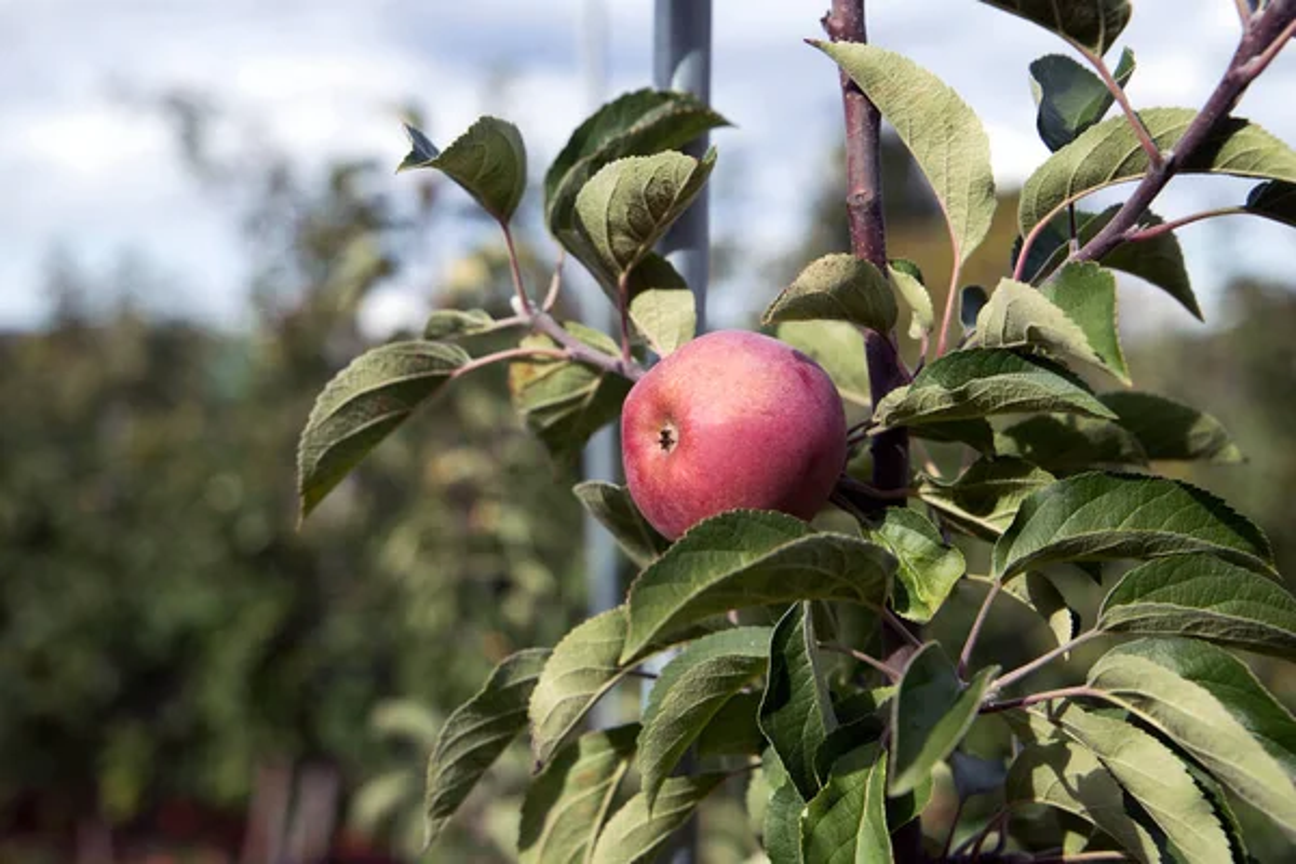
**depth from camera for the leaf stem seen at <1042, 698>
Give it in inches.**
Its depth is about 23.7 in.

**Which is further off, point <510, 705> or the green leaf seen at <1126, 525>?**
Point <510, 705> is further away.

**depth of point <795, 374>
Give it in inches.**
Close to 25.2 in.

**What's the z-distance of the red apple seen at <733, 433> from the camera in inches?**
Roughly 24.6 in from the viewpoint.

**The sunlit leaf seen at <929, 135> — depth in inches?**
That's 25.6 in.

**Let me know the depth of point <1152, 525>. Give it in inches.**
Estimated at 23.1 in.

